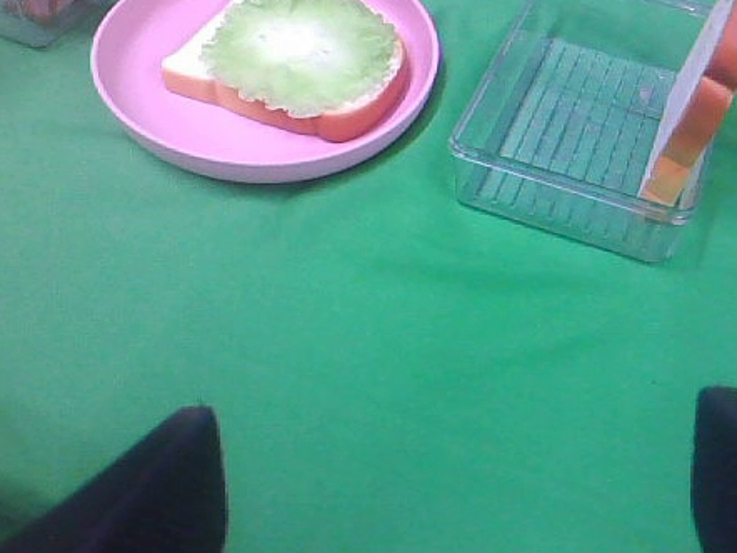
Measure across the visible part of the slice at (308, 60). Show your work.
Actual size ≈ 13.5 cm
Edges: (197, 33), (406, 85)
Size in pixels = √((406 - 197)² + (85 - 33)²) = 215 px
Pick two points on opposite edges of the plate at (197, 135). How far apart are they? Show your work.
Actual size ≈ 20.2 cm
Edges: (92, 64), (437, 64)
Size in pixels = 437 - 92 = 345 px
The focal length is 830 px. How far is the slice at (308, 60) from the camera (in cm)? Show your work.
Depth = focal length · actual size / size in pixels = 830 · 13.5 / 215 = 52.1 cm
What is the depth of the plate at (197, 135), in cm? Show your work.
Depth = focal length · actual size / size in pixels = 830 · 20.2 / 345 = 48.6 cm
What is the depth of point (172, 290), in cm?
42.1
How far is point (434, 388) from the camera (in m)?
0.39
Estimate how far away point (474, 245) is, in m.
0.45
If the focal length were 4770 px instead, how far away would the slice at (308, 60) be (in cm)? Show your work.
Depth = focal length · actual size / size in pixels = 4770 · 13.5 / 215 = 299.5 cm
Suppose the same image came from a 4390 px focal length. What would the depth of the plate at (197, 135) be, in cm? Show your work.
Depth = focal length · actual size / size in pixels = 4390 · 20.2 / 345 = 257.0 cm
